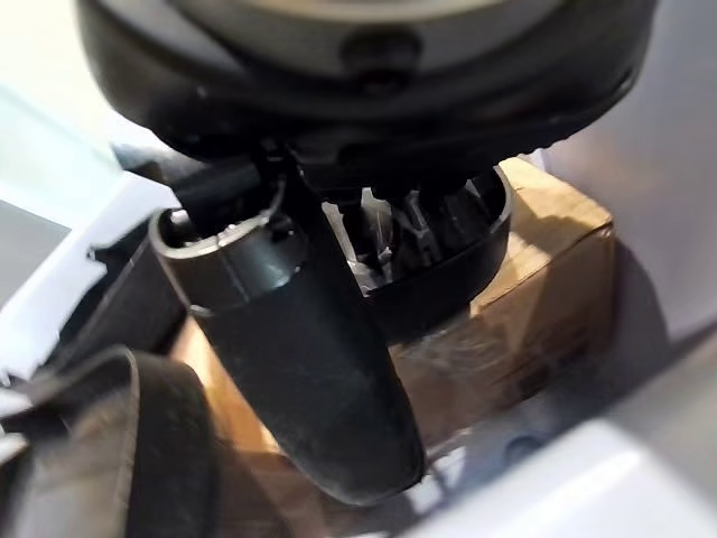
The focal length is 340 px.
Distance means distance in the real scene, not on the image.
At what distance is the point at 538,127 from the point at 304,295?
0.161 feet

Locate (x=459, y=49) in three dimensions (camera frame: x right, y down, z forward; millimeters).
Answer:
(13, -29, 43)

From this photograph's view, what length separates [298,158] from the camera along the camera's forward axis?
60 millimetres

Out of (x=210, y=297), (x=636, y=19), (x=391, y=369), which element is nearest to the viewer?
(x=636, y=19)

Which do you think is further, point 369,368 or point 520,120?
point 369,368

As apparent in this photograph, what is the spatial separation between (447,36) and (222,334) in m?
0.06

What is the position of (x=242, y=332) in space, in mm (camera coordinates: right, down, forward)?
(-22, 10, 64)

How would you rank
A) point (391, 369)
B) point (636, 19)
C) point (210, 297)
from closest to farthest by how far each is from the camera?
point (636, 19)
point (210, 297)
point (391, 369)

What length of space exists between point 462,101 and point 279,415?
0.229 ft

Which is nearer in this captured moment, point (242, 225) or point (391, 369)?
point (242, 225)

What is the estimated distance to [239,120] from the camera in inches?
2.05

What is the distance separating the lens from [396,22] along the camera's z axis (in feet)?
0.13

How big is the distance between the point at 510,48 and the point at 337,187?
0.04m

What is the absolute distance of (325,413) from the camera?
7.5 centimetres

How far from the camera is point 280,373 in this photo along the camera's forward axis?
0.07 meters

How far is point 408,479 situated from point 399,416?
0.02m

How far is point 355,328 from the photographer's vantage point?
0.07m

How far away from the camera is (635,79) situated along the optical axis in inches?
2.05

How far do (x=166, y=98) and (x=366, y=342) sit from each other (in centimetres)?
5.6

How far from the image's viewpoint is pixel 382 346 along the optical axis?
80 mm

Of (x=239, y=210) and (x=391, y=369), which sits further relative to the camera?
(x=391, y=369)

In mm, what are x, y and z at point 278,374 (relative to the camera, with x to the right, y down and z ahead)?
(-16, 20, 70)

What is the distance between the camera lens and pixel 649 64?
93 mm
